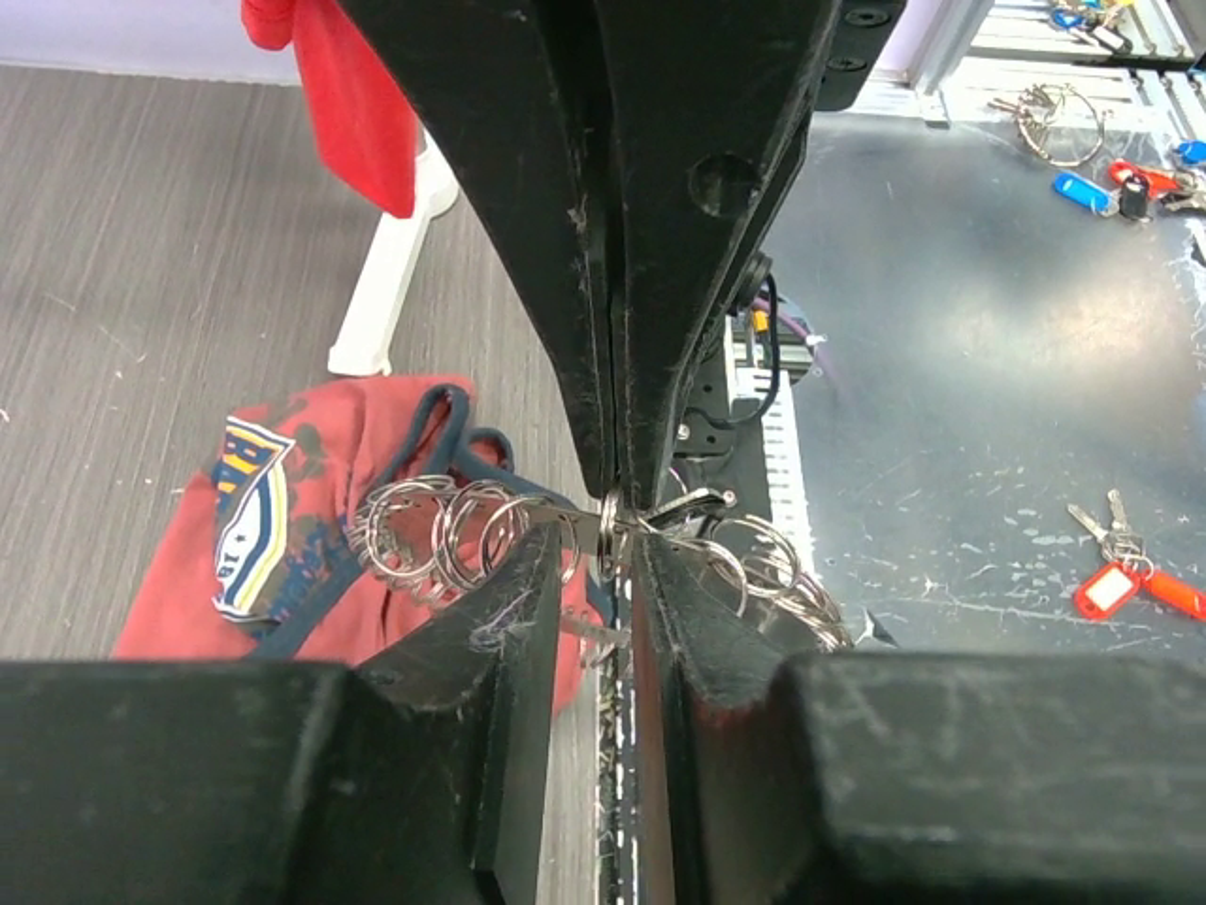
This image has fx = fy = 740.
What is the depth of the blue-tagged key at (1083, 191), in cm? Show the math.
Actual size ~ 5.6 cm
Endpoints: (1056, 178), (1116, 208)
Size in pixels = sqrt((1116 - 1056)**2 + (208 - 178)**2) = 67 px
Distance = focal length * actual size / size in pixels = 740 * 5.6 / 67 = 61.9 cm
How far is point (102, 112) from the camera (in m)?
0.599
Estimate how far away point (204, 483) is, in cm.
46.0
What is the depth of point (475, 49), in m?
0.073
